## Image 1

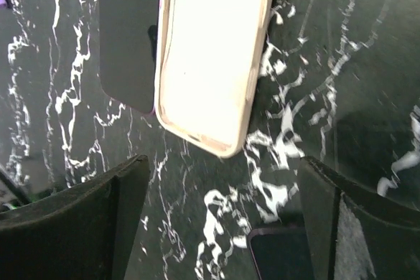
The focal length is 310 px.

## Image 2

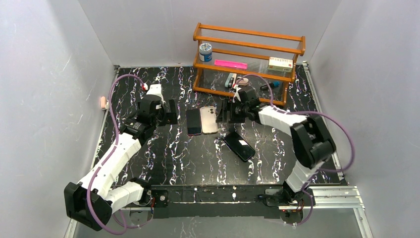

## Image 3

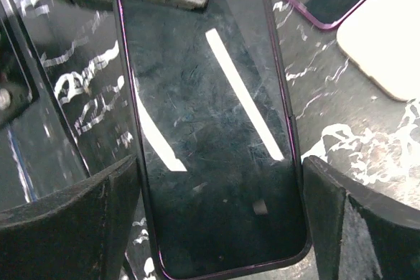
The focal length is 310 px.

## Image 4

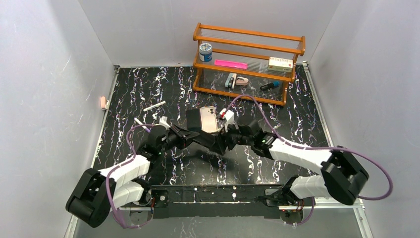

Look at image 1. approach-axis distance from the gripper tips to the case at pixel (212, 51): 0.082 meters
